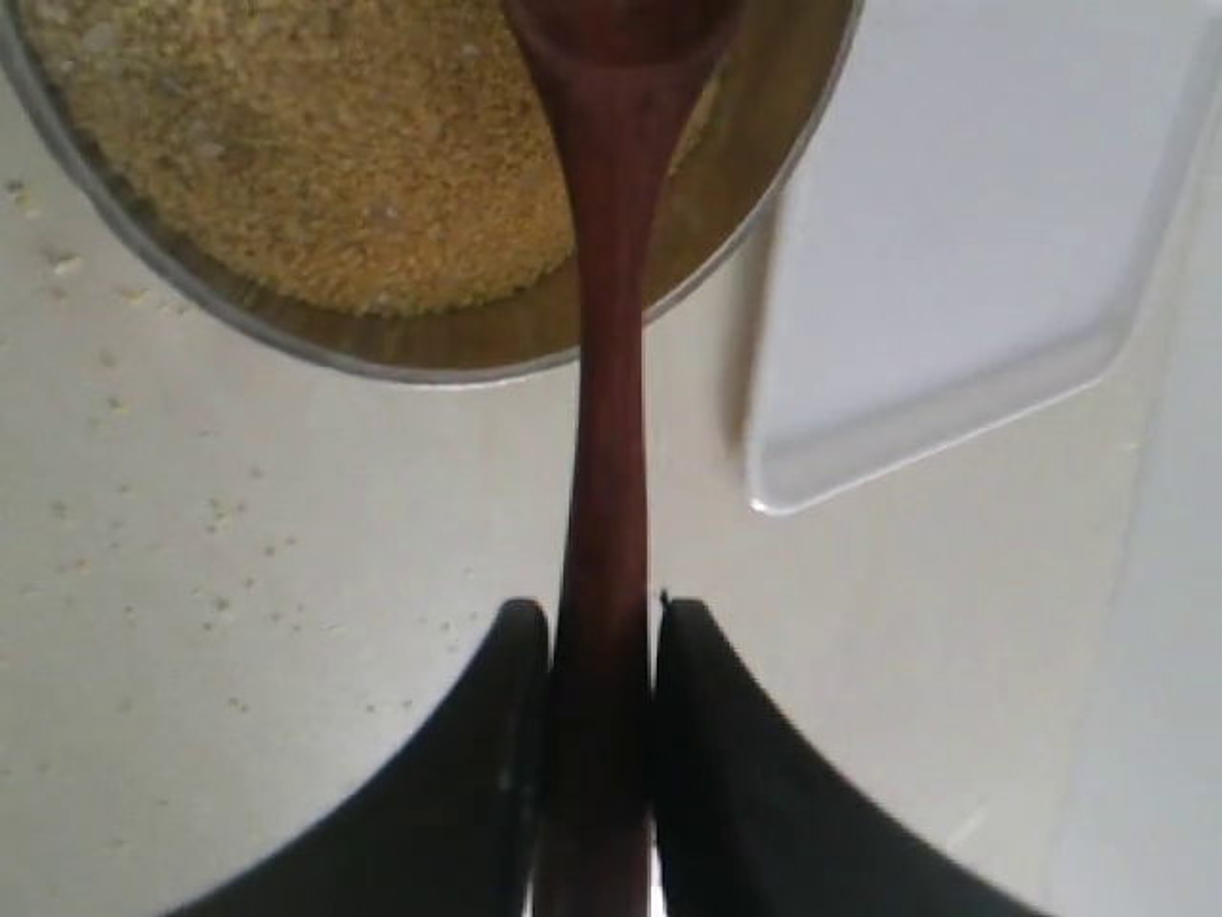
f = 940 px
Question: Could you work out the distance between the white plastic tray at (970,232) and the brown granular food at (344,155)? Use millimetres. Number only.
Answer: 271

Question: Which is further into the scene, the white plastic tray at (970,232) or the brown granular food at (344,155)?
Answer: white plastic tray

